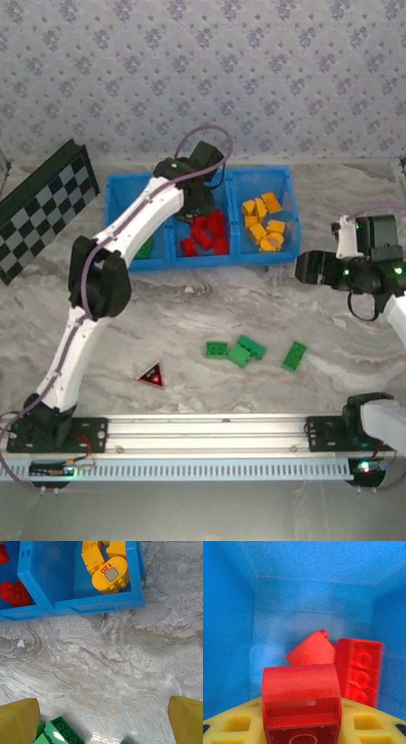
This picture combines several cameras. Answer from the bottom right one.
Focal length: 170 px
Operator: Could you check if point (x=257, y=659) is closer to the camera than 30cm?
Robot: Yes
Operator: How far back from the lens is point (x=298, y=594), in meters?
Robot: Around 0.178m.
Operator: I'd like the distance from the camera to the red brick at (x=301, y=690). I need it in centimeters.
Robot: That's 6.7cm.
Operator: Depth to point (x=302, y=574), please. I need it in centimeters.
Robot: It's roughly 16.5cm from the lens.
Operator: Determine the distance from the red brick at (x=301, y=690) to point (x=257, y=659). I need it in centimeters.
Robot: Estimated: 11.7cm.
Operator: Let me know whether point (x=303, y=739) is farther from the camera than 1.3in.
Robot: Yes
